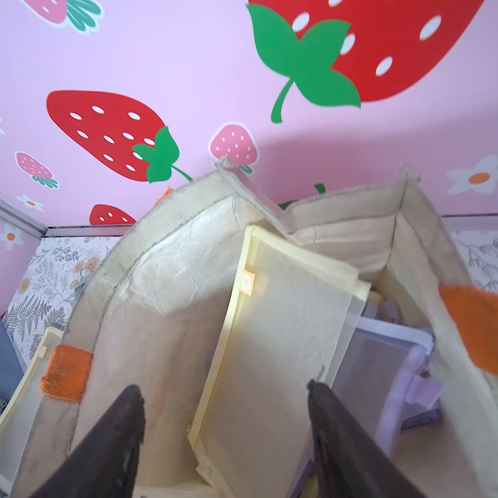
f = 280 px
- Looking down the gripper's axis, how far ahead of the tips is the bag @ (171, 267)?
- 19.1 centimeters
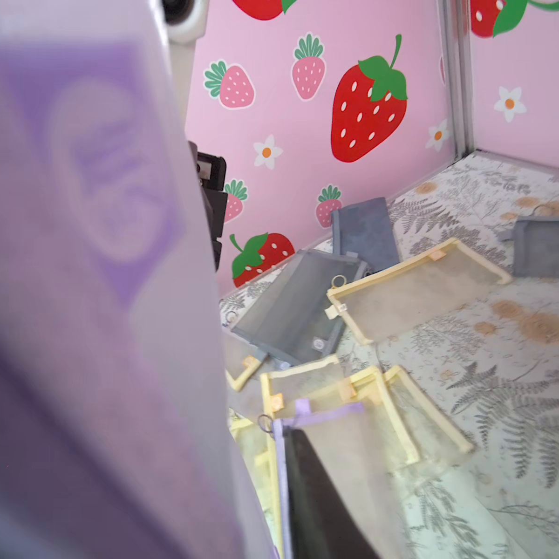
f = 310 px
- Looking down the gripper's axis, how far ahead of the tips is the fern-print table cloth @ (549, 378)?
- 19.4 centimeters
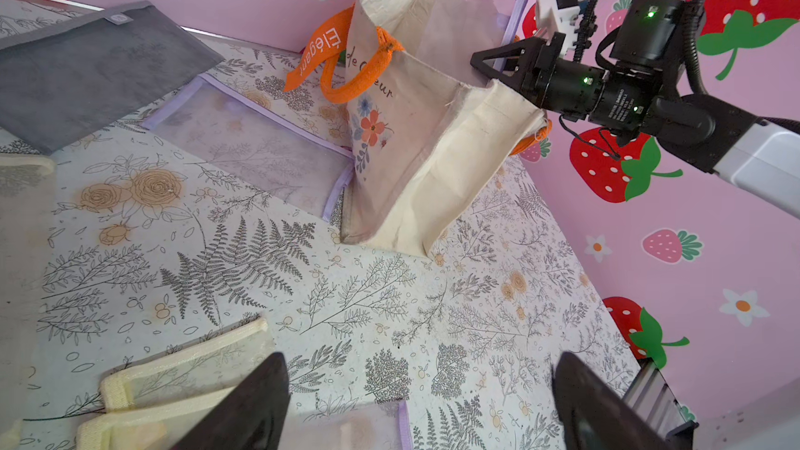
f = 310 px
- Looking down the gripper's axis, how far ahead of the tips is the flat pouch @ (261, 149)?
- 33.1 centimeters
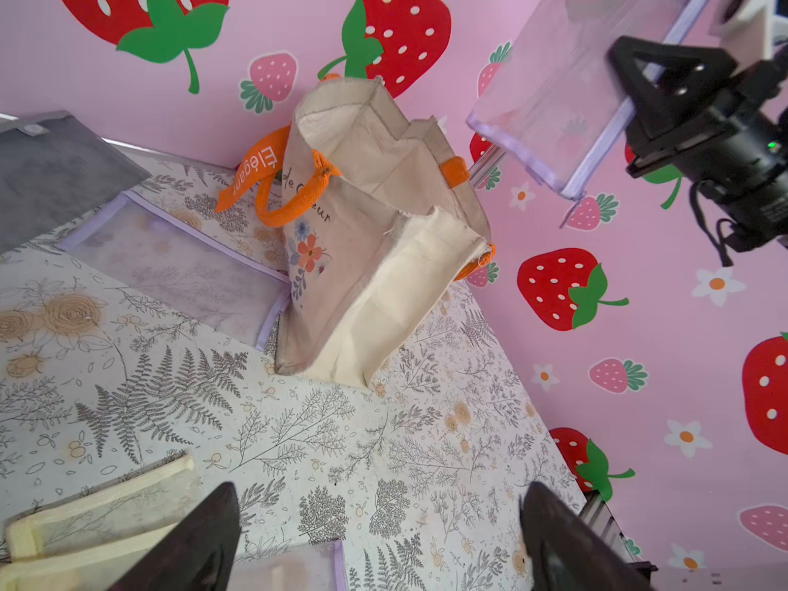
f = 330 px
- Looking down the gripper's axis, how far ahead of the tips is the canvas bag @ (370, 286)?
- 24.4 centimeters
